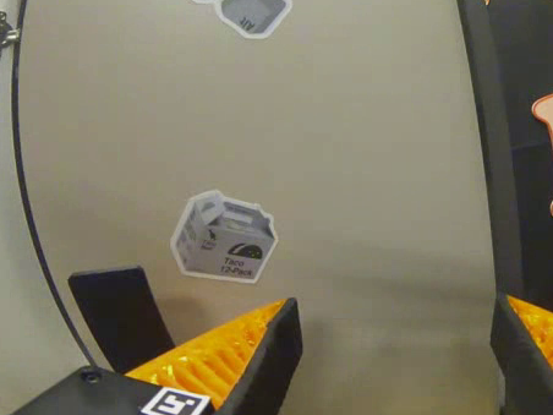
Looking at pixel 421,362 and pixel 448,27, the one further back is pixel 421,362.
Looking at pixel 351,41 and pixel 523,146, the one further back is pixel 523,146.
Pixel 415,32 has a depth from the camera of 201 millimeters.
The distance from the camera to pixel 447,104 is 208 millimeters.
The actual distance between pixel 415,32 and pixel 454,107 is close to 59 millimeters.
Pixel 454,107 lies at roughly 208 millimeters from the camera.
